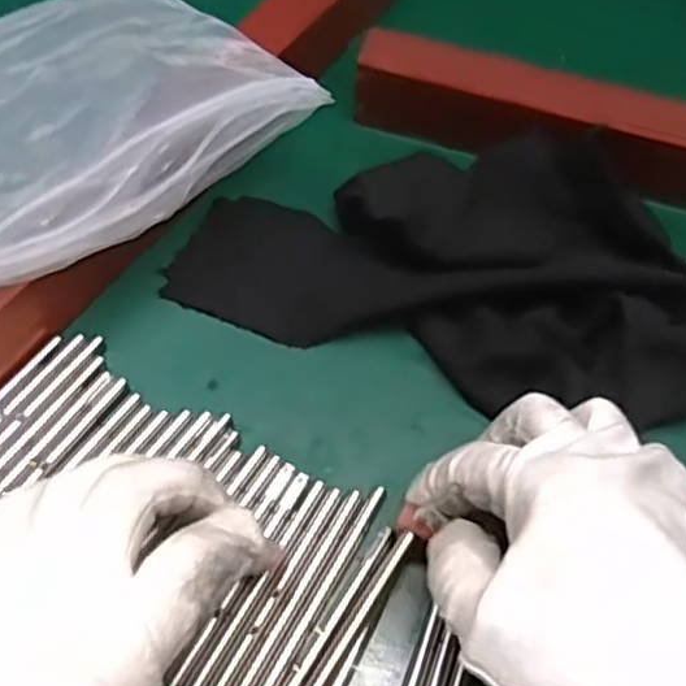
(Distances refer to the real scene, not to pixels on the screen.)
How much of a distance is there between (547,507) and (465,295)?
0.118 m

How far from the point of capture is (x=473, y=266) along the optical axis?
31.4 centimetres

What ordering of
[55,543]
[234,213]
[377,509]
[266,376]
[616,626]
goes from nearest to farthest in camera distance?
[616,626] → [55,543] → [377,509] → [266,376] → [234,213]

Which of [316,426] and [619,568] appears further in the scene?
[316,426]

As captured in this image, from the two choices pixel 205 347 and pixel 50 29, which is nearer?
pixel 205 347

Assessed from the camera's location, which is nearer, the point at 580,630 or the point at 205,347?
the point at 580,630

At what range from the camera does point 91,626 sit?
0.224 m

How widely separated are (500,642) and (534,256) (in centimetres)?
16.1

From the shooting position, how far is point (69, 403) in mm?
307

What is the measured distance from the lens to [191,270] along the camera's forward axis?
0.341 m

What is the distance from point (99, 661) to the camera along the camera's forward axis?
21.7cm

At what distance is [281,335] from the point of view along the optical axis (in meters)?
0.330

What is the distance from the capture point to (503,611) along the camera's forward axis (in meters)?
0.206

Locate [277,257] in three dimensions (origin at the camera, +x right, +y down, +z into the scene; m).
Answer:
(-0.028, -0.036, 0.346)

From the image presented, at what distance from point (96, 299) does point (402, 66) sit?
0.164 metres

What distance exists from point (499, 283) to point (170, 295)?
0.434ft

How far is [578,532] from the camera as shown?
205 millimetres

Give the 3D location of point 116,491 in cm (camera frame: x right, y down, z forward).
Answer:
(-6.5, 4.3, 24.2)

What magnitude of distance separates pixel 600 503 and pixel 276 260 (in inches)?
7.24

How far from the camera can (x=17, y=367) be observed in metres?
0.313

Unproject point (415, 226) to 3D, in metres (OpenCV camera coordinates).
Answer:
(0.028, -0.045, 0.310)

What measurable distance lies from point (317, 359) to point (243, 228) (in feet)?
0.230

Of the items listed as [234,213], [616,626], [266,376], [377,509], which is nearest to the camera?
[616,626]
